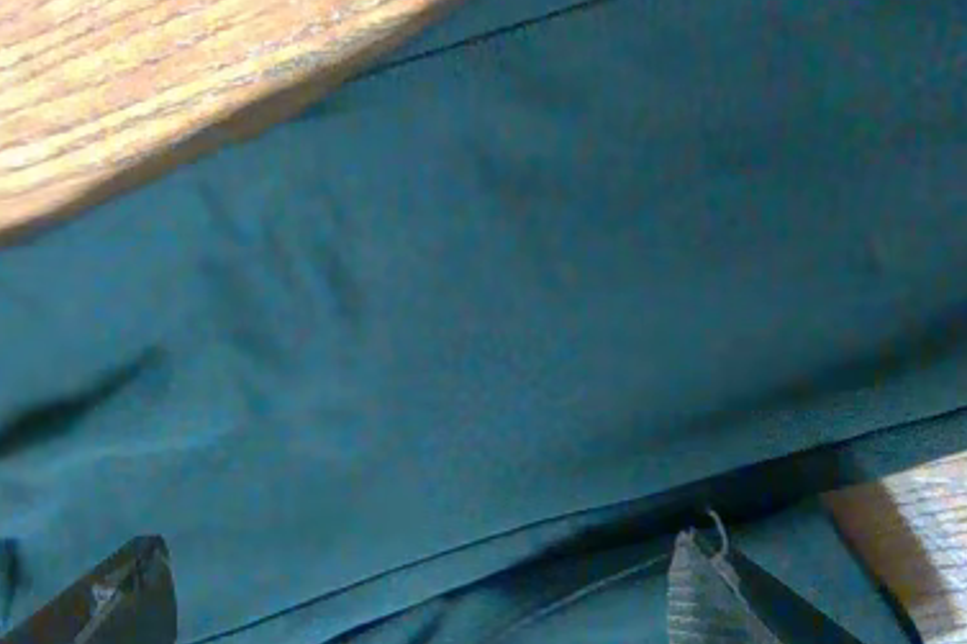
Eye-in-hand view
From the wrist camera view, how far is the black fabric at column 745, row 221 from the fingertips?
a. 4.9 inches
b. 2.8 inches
a
